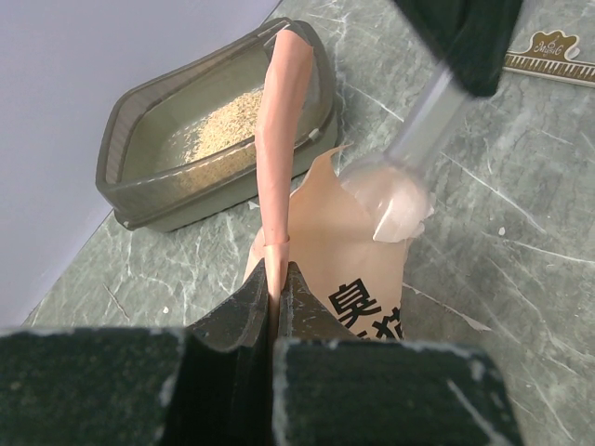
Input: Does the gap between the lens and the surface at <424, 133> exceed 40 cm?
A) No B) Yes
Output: A)
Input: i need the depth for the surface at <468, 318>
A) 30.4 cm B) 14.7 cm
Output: A)
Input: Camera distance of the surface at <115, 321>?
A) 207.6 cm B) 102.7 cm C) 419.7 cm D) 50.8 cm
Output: D)
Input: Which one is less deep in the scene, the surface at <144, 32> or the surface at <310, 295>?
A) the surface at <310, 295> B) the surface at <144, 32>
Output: A)
